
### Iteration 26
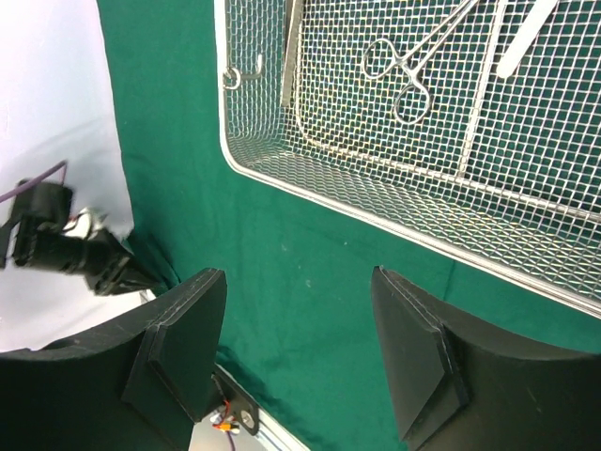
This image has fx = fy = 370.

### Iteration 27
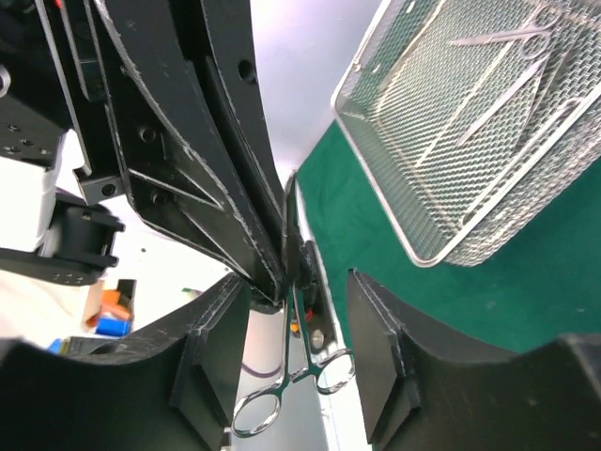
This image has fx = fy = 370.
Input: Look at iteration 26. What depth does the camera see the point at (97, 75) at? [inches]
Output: About 24.1 in from the camera.
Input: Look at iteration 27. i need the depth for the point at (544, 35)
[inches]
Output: Somewhere near 13.4 in.
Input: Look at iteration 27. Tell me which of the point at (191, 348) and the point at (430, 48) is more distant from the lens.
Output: The point at (430, 48), I'd say.
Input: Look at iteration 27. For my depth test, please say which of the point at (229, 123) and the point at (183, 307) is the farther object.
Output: My answer is the point at (229, 123).
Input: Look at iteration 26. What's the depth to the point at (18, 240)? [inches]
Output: I'd estimate 19.0 in.
